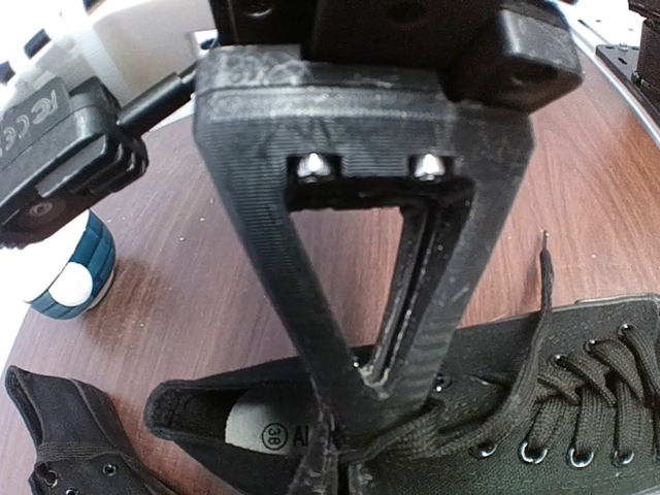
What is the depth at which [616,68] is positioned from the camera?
23.4 cm

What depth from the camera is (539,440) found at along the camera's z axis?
0.266 feet

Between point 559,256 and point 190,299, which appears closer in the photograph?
point 559,256

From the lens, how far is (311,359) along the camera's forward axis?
0.068 metres

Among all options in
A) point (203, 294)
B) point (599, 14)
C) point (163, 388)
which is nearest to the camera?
point (163, 388)

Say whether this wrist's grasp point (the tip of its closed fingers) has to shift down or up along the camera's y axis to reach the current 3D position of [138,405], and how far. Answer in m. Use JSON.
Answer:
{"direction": "down", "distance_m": 0.049}

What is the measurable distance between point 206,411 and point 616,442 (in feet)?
0.495

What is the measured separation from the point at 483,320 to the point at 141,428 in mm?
221

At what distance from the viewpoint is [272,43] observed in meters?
0.056

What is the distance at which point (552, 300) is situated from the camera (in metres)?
0.154

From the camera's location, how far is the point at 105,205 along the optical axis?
0.410 meters

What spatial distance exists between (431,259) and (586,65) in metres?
0.362

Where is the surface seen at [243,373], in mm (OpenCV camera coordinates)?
(-37, 45, 126)

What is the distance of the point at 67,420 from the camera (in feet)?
0.484

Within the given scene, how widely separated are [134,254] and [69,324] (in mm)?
109

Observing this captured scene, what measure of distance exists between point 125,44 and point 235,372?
0.115 meters

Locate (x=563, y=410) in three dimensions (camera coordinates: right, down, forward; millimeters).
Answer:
(68, 46, 83)

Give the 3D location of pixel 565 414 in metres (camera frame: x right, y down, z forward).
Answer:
(0.069, 0.047, 0.083)

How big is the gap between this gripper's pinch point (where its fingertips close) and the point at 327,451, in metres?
0.018

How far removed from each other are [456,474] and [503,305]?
101mm

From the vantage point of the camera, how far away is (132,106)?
0.068 metres

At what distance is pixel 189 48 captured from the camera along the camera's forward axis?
0.071 m

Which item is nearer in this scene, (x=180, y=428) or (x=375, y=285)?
(x=180, y=428)

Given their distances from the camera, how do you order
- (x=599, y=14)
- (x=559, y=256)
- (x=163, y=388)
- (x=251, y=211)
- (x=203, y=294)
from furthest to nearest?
(x=599, y=14)
(x=203, y=294)
(x=559, y=256)
(x=163, y=388)
(x=251, y=211)

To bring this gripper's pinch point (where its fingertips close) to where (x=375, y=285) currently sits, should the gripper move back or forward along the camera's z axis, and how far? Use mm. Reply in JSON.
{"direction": "forward", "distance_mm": 102}

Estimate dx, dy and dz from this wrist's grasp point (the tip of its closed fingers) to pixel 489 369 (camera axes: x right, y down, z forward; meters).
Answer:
(0.047, -0.017, 0.008)

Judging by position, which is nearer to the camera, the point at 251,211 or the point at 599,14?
the point at 251,211
